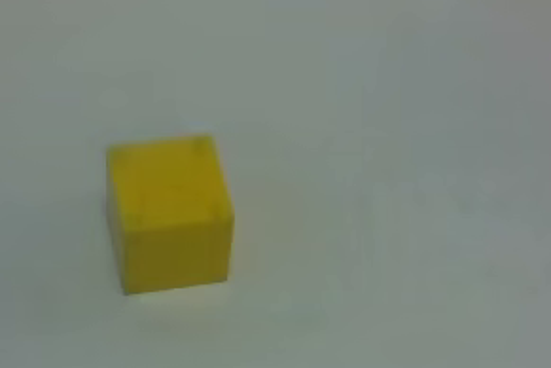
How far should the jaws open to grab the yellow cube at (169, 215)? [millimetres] 45 mm
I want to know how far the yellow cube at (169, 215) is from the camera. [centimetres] 39.5 cm
